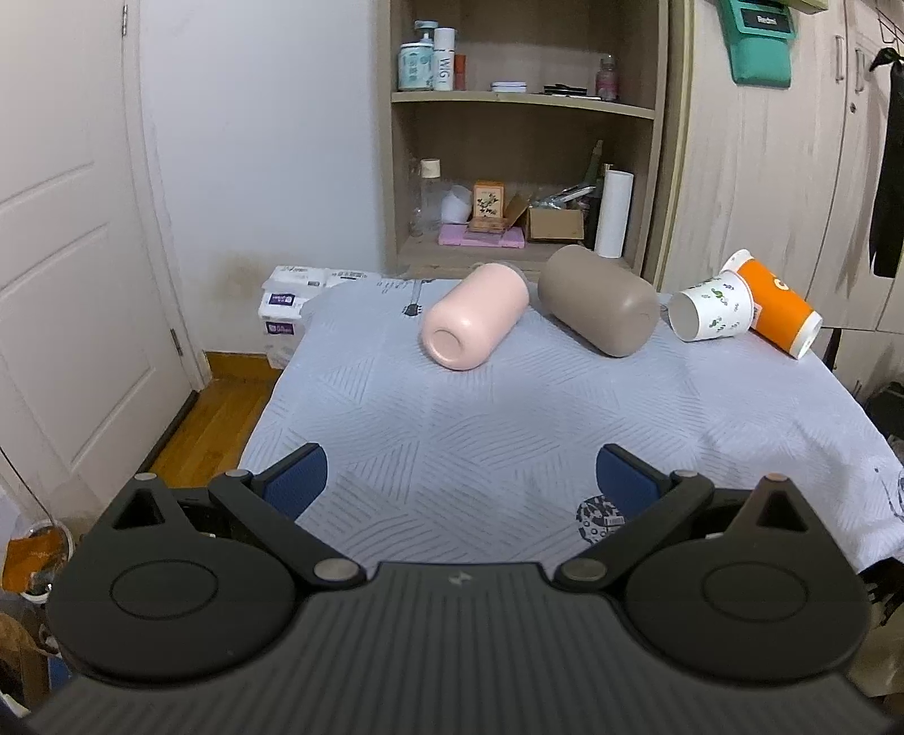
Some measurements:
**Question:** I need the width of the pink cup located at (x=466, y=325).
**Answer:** Best guess: 5.8 cm.

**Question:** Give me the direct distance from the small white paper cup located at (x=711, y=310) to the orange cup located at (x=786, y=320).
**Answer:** About 11.7 cm.

